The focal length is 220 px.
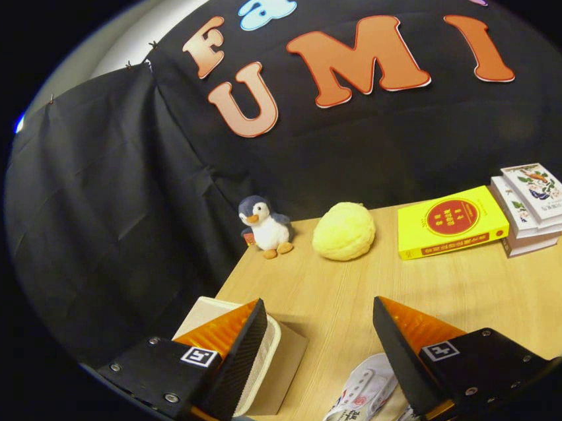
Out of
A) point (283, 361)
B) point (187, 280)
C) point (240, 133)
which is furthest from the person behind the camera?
point (187, 280)

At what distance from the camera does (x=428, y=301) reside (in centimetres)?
30.5

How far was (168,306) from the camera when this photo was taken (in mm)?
829

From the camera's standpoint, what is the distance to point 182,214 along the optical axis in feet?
3.363

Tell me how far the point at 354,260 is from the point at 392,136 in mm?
426

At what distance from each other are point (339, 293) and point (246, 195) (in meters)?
0.747

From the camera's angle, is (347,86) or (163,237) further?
(163,237)

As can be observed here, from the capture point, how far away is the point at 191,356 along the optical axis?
70mm

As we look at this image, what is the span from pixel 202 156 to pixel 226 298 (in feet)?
2.586

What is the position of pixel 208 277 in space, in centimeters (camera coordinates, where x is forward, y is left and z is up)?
(106.5, 39.9, -40.1)

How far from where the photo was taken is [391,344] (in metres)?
0.086

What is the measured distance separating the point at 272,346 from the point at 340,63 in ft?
2.528

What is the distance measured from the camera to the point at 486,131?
35.9 cm

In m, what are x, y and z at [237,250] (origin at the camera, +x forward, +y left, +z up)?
(1.174, 0.247, -0.251)

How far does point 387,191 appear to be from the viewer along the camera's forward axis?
2.173 ft

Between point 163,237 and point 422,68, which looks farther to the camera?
point 163,237

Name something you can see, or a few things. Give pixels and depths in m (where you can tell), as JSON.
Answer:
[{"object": "yellow round plush", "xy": [344, 231], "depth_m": 0.480}, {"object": "white shoe", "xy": [358, 396]}, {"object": "plush penguin", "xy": [265, 226], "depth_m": 0.674}, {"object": "yellow book", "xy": [451, 222], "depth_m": 0.369}, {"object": "wooden table", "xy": [481, 291], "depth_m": 0.244}, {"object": "beige storage box", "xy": [282, 357], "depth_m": 0.287}]

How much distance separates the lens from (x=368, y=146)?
0.608 metres
